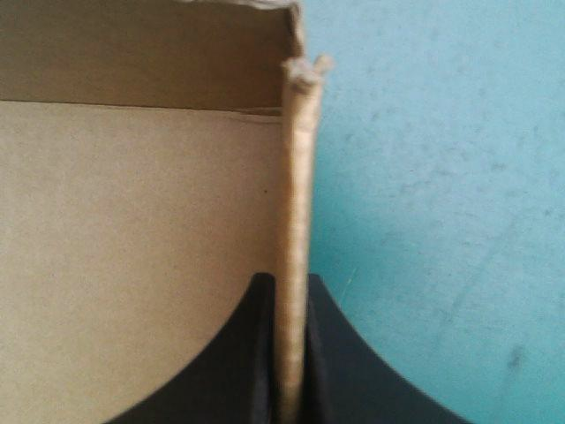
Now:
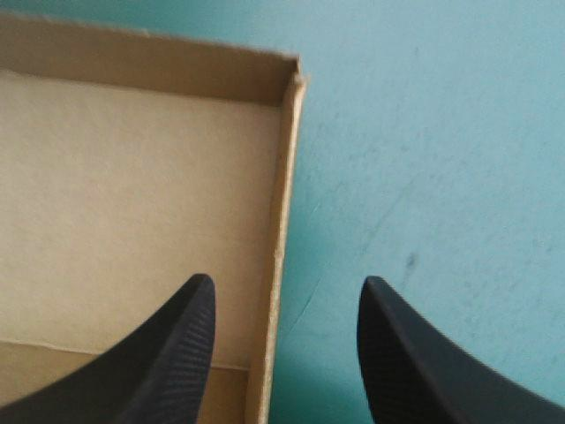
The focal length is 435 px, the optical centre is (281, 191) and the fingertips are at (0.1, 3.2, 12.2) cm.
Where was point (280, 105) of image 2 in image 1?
[277, 113]
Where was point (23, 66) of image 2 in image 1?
out of view
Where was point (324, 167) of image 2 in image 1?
[359, 208]
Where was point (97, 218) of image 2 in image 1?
[5, 320]
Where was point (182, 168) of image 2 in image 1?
[125, 228]
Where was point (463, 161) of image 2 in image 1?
out of view
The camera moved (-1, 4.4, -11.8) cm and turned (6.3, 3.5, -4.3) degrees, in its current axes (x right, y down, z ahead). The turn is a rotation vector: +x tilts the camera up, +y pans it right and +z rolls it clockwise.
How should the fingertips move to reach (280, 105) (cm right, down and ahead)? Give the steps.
Match in image 1: (277, 113)
Lens distortion: small
Without the rotation = (277, 113) rotated by (-6.3, -3.5, 4.3) degrees = (255, 160)
Disparity in y = 160 - 105 = 55 px
Pixels from centre = 160 - 191 = -31 px
Depth = (focal length · move down - pixels from centre · move ahead) / disparity = (435 · 4.4 - (-31) · (-11.8)) / 55 = (1914 - 365.8) / 55 = 1548.2 / 55 = 28.1 cm
Right of the camera = (x - centre x) · depth / focal length = (280 - 281) · 28.1 / 435 = -0.1 cm
Down from the camera = (y - centre y) · depth / focal length = (105 - 191) · 28.1 / 435 = -5.6 cm
Offset = (right, down, depth) - fingertips = (-0.1, -5.6, 28.1) - (0.1, 3.2, 12.2) = (-0.2, -8.8, 15.9) cm
Would the fingertips close on that exact spot? no
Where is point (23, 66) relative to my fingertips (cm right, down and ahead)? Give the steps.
Match in image 1: out of view, so can't triangulate
Estimated depth ≈ 27.0 cm
Right of the camera ≈ -15.8 cm
Down from the camera ≈ -7.6 cm
Offset = (right, down, depth) - fingertips = (-15.8, -7.6, 27.0) - (0.1, 3.2, 12.2) = (-15.9, -10.8, 14.8) cm
Would the fingertips close on that exact spot? no
